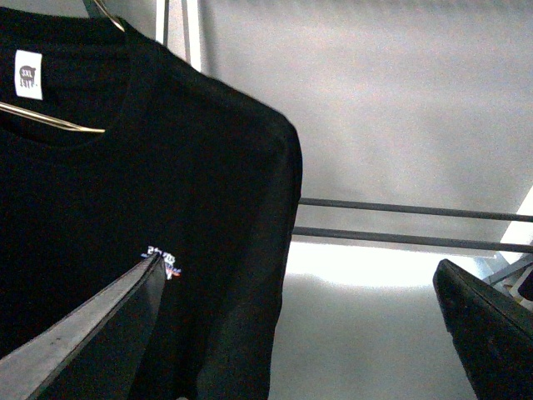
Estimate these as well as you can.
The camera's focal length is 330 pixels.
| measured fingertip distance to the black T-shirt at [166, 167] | 18.1 centimeters |
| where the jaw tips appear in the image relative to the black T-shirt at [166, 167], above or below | below |
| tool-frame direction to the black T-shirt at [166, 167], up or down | down |
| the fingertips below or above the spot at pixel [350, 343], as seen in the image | above |
